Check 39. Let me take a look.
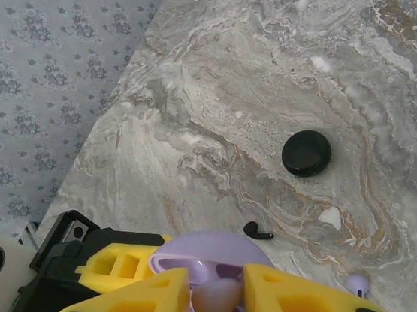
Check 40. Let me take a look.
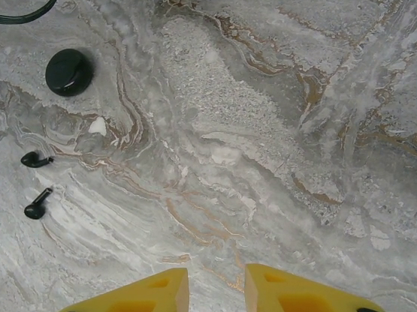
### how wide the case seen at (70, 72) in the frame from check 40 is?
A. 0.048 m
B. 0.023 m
A.

